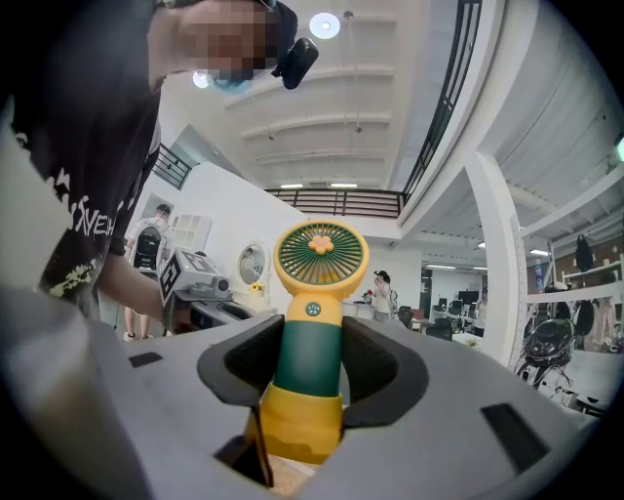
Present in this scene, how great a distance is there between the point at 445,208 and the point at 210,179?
476.8 centimetres

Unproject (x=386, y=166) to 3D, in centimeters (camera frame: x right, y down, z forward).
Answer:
(274.1, -294.7, 470.0)

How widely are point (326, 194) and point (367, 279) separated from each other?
268.8cm

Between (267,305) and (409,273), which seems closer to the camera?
(267,305)

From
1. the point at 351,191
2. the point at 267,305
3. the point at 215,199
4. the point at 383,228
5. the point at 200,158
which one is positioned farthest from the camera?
the point at 200,158

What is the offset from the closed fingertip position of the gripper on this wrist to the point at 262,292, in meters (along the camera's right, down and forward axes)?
(-0.635, 0.543, 1.759)

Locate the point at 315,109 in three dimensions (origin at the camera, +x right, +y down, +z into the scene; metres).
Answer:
(0.128, -4.382, 3.744)

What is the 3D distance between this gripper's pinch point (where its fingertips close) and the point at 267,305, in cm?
191.7

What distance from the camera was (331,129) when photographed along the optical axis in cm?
432.4

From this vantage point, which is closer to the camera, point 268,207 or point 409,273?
point 268,207

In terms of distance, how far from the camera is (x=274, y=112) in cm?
397.7

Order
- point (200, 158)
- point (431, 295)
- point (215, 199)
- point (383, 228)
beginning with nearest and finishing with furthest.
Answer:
point (215, 199)
point (383, 228)
point (431, 295)
point (200, 158)

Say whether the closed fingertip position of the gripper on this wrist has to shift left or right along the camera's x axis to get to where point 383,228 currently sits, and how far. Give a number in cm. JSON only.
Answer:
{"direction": "right", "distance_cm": 168.1}

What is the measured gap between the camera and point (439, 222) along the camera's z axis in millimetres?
2394

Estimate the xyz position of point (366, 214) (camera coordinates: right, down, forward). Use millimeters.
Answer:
(1356, -818, 3517)

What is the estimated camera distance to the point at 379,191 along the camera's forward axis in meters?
3.517

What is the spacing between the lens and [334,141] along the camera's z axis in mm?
4770

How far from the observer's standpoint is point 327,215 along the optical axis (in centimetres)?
377.9

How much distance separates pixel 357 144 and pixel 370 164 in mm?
1110

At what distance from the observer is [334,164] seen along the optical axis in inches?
231.80

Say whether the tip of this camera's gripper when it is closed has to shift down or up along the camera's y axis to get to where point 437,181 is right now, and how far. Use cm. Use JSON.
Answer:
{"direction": "up", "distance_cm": 90.9}

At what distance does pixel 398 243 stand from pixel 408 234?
90.5cm

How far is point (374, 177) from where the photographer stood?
601.4 cm

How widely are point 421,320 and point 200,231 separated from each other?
559.5cm

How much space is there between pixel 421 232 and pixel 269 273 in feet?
10.317

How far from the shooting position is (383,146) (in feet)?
14.552

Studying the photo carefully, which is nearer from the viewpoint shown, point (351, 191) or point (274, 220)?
point (274, 220)
